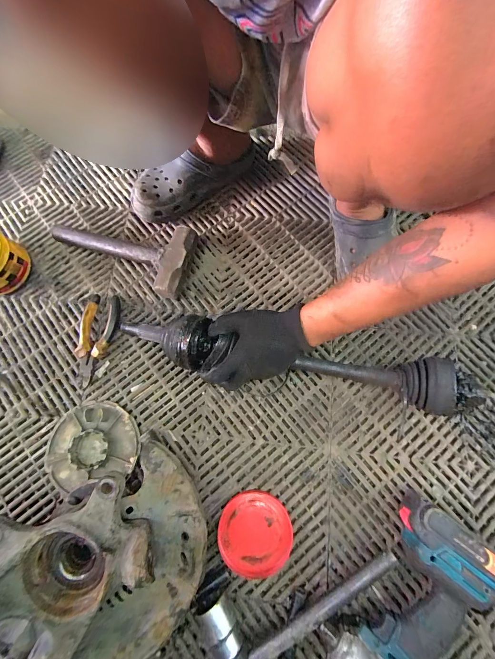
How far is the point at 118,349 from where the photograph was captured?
47.3 centimetres

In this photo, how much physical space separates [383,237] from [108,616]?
0.615 metres

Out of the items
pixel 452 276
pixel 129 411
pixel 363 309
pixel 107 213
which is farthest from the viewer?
pixel 107 213

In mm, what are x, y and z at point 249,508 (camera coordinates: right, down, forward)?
(3, 258, 397)

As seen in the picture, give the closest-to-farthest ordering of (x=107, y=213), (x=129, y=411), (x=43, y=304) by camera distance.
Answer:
1. (x=129, y=411)
2. (x=43, y=304)
3. (x=107, y=213)

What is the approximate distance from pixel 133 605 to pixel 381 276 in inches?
17.98

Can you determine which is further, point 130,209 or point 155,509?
point 130,209

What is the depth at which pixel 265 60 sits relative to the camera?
11.85 inches

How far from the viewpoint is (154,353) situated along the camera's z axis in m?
0.472

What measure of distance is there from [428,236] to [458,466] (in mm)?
356

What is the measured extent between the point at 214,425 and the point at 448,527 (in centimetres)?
31.7

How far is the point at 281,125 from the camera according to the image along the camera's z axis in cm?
32.1

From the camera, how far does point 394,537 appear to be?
386 millimetres

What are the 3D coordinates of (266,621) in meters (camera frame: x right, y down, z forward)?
(0.026, 0.387, 0.366)

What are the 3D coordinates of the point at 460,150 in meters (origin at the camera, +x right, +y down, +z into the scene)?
(0.095, -0.080, 0.124)

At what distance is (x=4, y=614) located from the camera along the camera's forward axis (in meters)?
0.274

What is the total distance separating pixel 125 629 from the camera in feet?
1.020

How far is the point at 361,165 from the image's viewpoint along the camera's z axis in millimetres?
176

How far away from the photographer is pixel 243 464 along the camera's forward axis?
42.0 centimetres

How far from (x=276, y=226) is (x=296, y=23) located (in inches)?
12.75

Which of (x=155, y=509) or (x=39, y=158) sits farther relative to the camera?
(x=39, y=158)

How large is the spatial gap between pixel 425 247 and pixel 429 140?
5.51 inches
